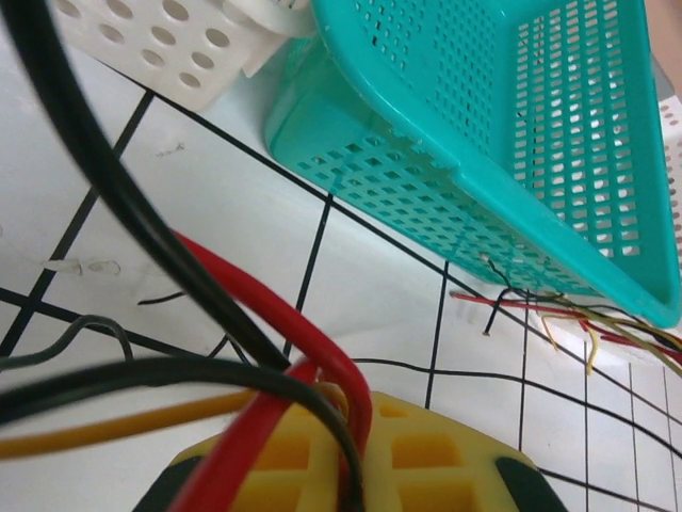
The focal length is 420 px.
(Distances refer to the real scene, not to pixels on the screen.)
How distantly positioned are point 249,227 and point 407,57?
184 mm

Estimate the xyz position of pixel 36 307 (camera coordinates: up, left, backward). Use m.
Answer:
(-0.017, 0.102, -0.141)

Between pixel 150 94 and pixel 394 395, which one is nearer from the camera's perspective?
pixel 150 94

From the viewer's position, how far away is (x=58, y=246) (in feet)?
0.488

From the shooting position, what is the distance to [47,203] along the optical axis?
0.149 m

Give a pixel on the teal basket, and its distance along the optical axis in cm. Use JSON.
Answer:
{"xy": [512, 139], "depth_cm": 34.6}

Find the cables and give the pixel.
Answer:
(250, 443)

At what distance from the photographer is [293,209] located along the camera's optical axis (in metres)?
0.215

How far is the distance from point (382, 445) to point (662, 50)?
671 mm

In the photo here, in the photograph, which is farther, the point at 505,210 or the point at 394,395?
the point at 394,395

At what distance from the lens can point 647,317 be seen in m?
0.207

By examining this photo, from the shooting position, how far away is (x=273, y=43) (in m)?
0.138

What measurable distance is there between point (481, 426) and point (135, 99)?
0.875ft

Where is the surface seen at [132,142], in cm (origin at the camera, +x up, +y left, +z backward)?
(4.8, 8.5, -17.2)

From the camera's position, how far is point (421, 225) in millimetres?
223

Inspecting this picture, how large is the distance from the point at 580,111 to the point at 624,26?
3.10 inches

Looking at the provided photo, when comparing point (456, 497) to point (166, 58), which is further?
point (166, 58)

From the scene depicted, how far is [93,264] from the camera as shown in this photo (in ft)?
0.507

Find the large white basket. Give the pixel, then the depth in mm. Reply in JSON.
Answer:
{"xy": [160, 43], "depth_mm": 151}

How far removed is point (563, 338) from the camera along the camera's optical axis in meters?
0.360
